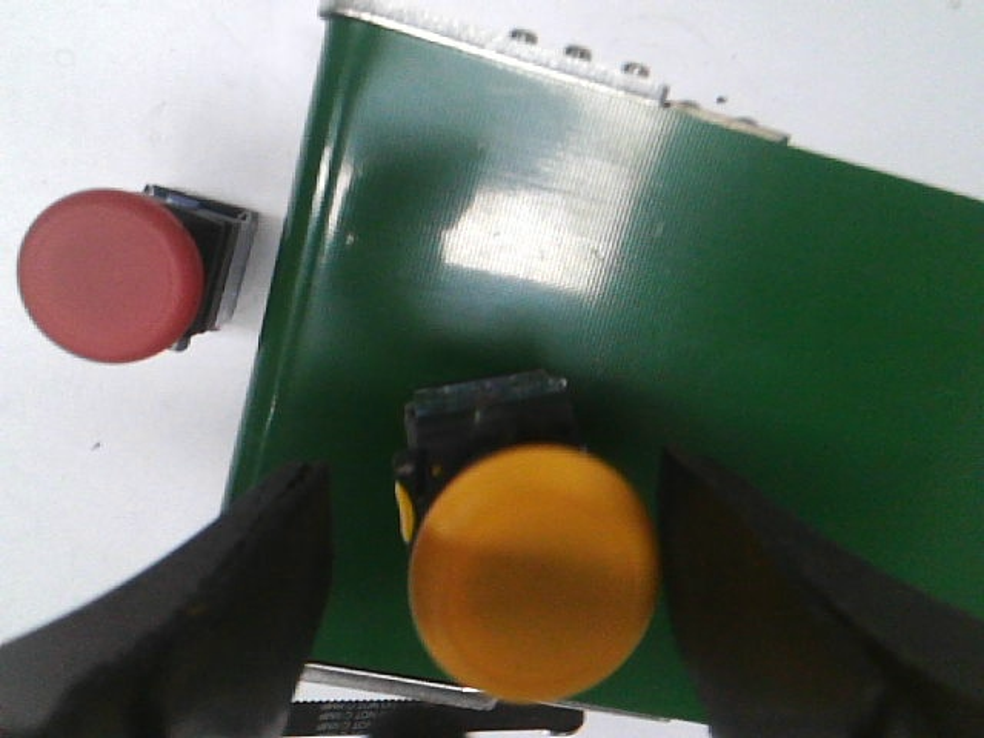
**Question:** Give the depth of the red button near [111, 272] relative to the camera. (in cm) Answer in a sentence.
**Answer:** The range from the camera to the red button near [111, 272] is 16.7 cm.

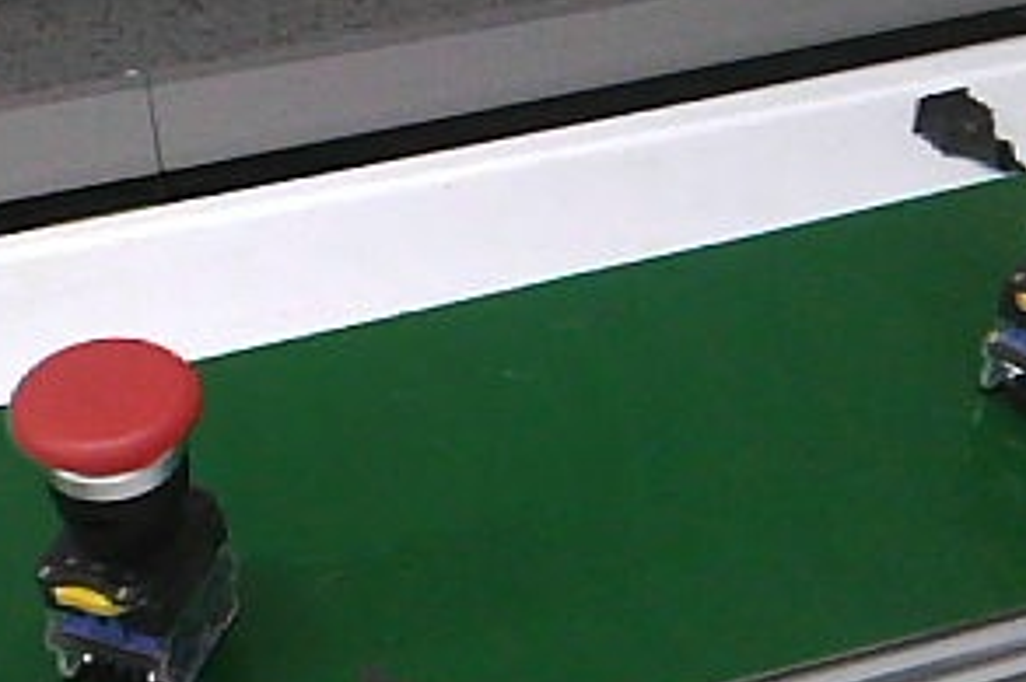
**Question:** Give the depth of the green conveyor belt relative to the camera. (in cm) Answer in a sentence.
**Answer:** The range from the camera to the green conveyor belt is 41.2 cm.

